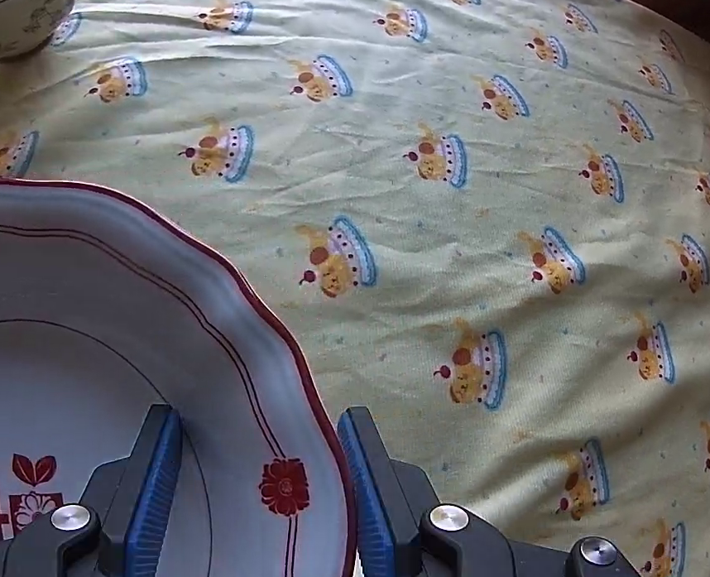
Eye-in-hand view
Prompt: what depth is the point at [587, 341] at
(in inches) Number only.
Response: 9.6

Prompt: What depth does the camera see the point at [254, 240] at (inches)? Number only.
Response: 9.1

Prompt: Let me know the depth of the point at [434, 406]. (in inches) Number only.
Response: 8.5

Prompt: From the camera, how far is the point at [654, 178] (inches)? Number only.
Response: 12.0

